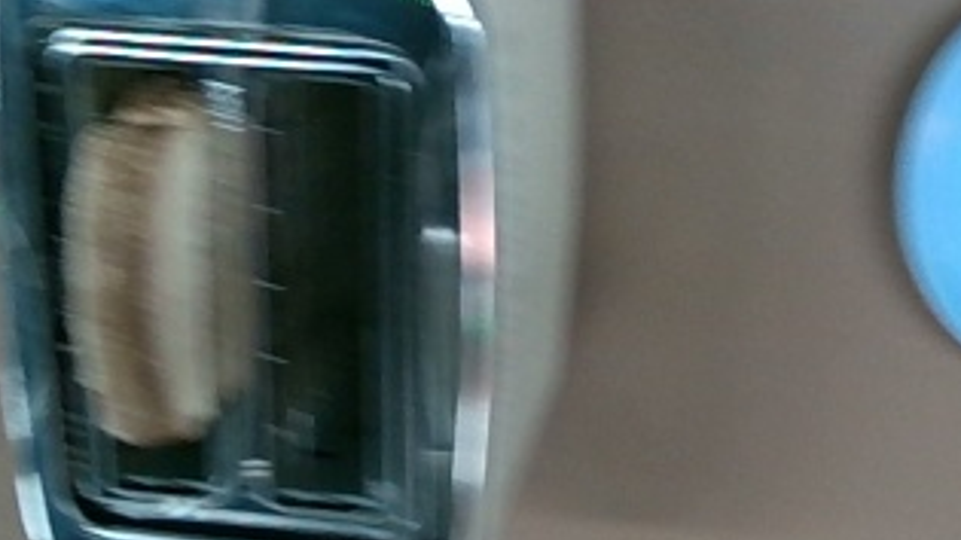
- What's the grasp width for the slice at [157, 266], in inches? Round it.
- That'd be about 2 in.
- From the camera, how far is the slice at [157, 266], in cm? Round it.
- Close to 31 cm.
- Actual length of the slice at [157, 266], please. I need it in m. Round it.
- Maybe 0.10 m.
